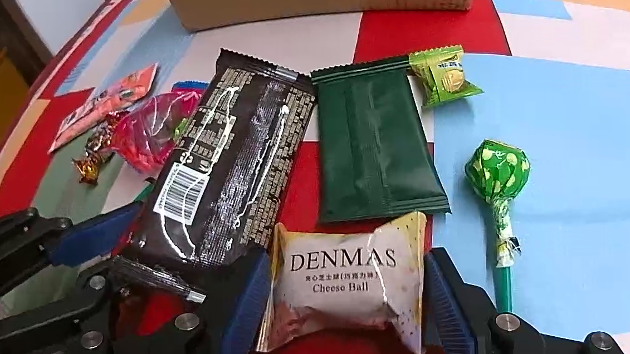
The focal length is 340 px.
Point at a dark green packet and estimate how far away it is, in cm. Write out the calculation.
Location: (376, 165)
Opposite edges: (320, 143), (424, 134)
Size in the image = sqrt((424 - 320)**2 + (143 - 134)**2) = 104 px
Physical size ~ 4.7 cm
Distance = focal length * physical size / size in the image = 340 * 4.7 / 104 = 15.4 cm
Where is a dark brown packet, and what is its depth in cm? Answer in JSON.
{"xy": [213, 200], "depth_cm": 13.2}
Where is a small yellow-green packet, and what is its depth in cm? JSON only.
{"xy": [439, 67], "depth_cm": 16.4}
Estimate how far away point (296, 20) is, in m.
0.237
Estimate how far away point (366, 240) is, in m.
0.105
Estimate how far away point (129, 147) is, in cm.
15.8
